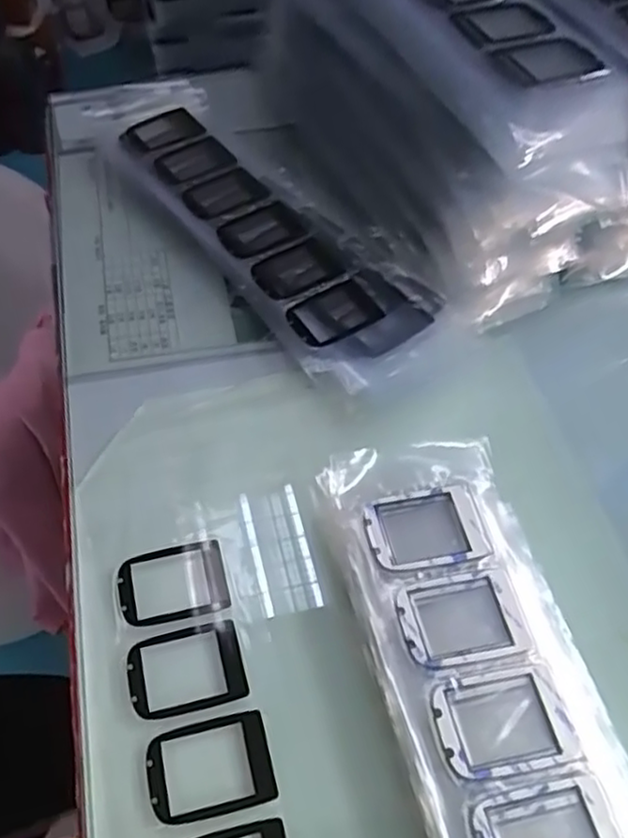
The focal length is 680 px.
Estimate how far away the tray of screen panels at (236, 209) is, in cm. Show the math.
Endpoints: (115, 99), (387, 355)
Real size ≈ 24.9 cm
Apparent size = √((387 − 115)² + (355 − 99)²) = 374 px
Distance = focal length × real size ÷ apparent size = 680 × 24.9 ÷ 374 = 45.3 cm
